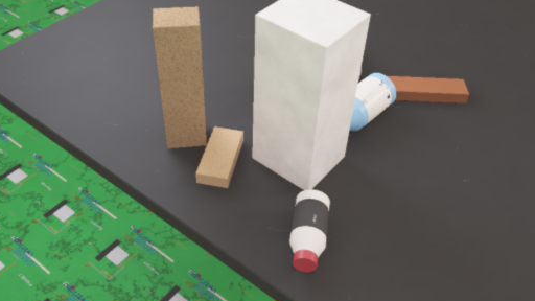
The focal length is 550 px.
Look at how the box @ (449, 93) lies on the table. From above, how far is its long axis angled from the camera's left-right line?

Around 2°

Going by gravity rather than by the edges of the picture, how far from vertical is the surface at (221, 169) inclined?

Around 90°

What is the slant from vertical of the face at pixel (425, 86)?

Around 90°

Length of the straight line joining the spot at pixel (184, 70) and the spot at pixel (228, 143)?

Around 14.3cm

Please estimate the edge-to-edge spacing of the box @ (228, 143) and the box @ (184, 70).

Around 0.7cm

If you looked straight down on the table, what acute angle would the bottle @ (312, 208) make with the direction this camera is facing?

Around 7°

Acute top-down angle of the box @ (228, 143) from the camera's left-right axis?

Around 79°

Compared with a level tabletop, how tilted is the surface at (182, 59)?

Around 90°

